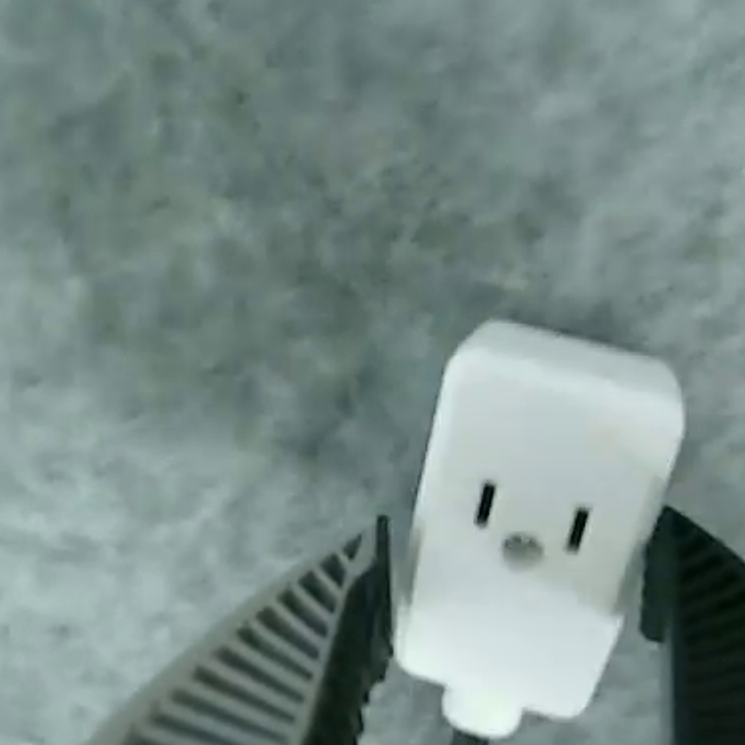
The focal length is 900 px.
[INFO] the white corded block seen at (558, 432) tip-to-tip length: 5.7 cm
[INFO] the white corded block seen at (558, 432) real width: 2.9 cm
